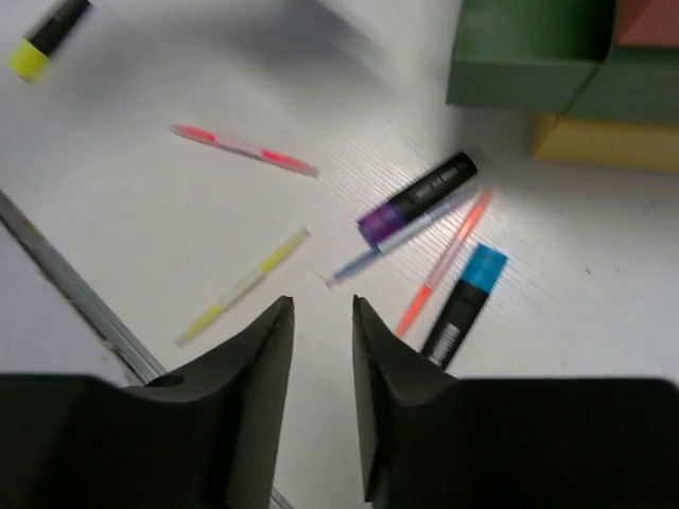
[request] which is deeper the spot at pixel [77, 137] or the spot at pixel [532, 210]
Format: JSON
[reply] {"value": "spot at pixel [77, 137]"}
[request] Depth estimate for the spot at pixel [550, 362], please. Measure in millimeters. No need to be exact. Format: JSON
[reply] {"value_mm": 318}
[request] From where this photo was taken, how far away is the spot at pixel [497, 374] (millimeters)? No need to be exact. Format: JSON
[reply] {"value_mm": 323}
